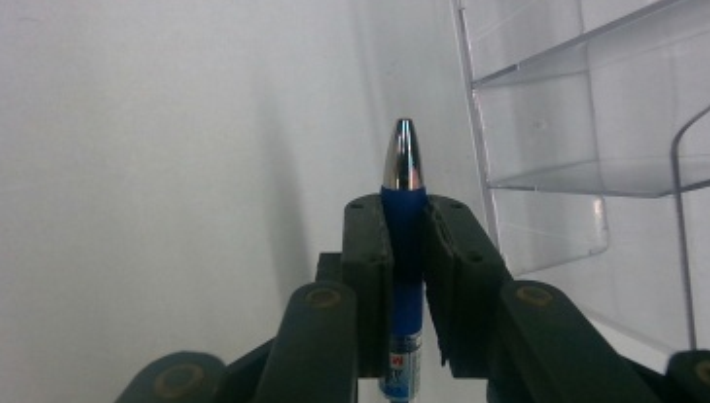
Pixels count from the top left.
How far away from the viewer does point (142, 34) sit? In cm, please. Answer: approx. 14.8 centimetres
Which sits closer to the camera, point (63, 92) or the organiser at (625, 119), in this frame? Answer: point (63, 92)
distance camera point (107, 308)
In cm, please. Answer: approx. 15.2 centimetres
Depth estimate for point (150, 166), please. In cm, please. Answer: approx. 15.1 centimetres
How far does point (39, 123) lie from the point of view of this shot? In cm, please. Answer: approx. 14.4 centimetres
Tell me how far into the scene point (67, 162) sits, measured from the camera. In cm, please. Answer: approx. 14.6 centimetres
